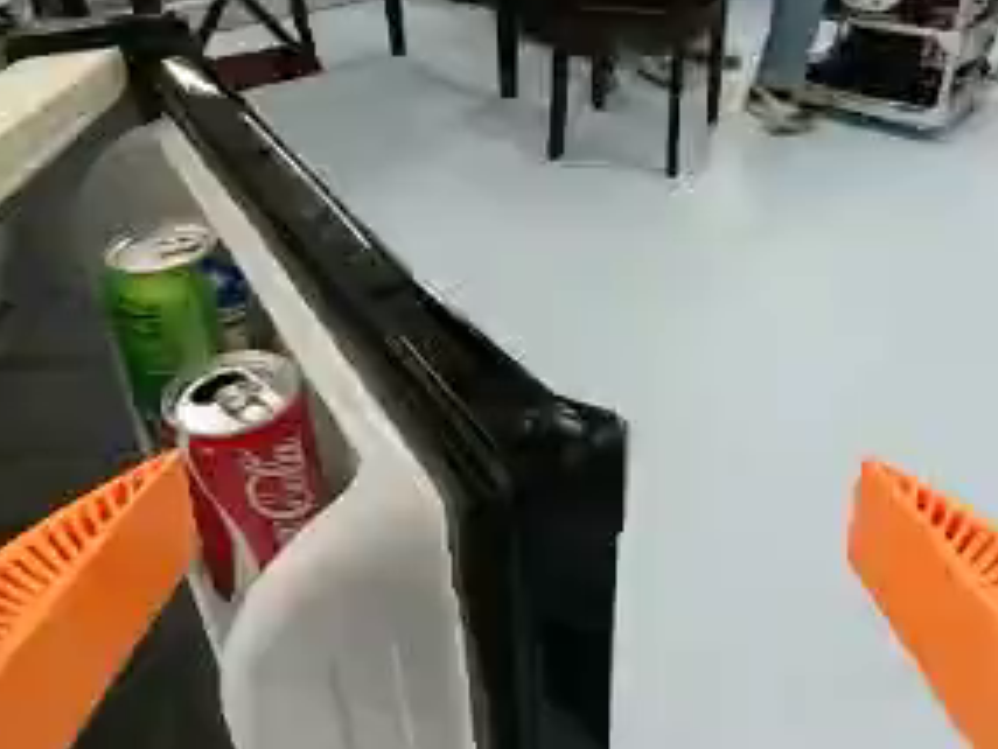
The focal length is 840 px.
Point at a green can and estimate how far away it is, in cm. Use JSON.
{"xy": [152, 271], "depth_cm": 38.2}
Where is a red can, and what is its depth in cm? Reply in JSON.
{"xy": [236, 411], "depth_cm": 32.0}
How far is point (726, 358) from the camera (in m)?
1.571
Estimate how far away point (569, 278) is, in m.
1.826
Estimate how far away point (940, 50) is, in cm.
248.6
